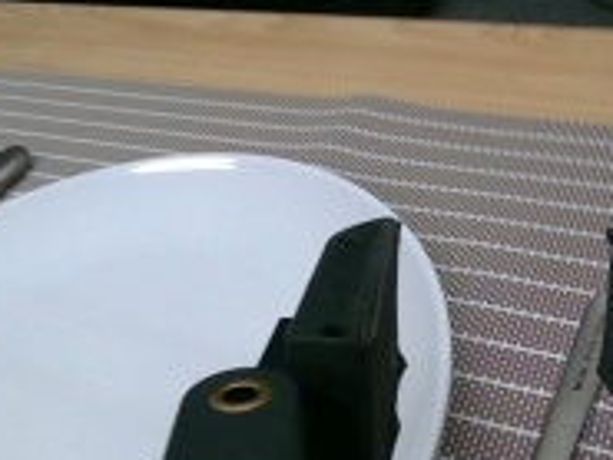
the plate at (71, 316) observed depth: 10 inches
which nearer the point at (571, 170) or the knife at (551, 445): The knife at (551, 445)
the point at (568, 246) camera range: 9 inches
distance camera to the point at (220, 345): 9 inches
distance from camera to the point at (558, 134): 10 inches
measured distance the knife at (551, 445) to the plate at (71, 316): 6 inches
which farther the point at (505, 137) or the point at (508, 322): The point at (505, 137)
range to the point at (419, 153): 11 inches
